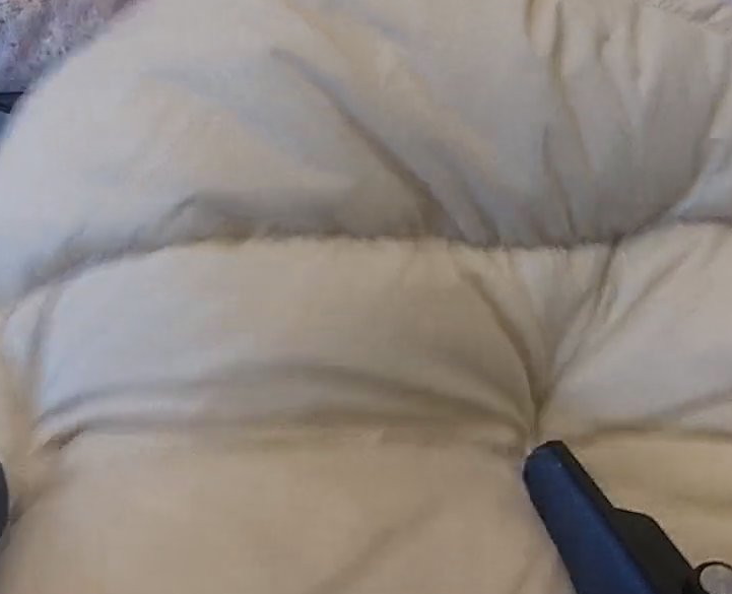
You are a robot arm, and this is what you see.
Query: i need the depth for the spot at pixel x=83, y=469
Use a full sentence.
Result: Relative to the camera, the spot at pixel x=83, y=469 sits at a depth of 80 millimeters.
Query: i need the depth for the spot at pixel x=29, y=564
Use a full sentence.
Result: Relative to the camera, the spot at pixel x=29, y=564 sits at a depth of 76 millimeters.
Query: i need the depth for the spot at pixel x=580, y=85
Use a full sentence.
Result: Relative to the camera, the spot at pixel x=580, y=85 sits at a depth of 101 millimeters.
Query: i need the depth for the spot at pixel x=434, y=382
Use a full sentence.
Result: Relative to the camera, the spot at pixel x=434, y=382 sits at a depth of 90 millimeters.
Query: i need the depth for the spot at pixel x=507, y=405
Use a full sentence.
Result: Relative to the camera, the spot at pixel x=507, y=405 sits at a depth of 98 millimeters.
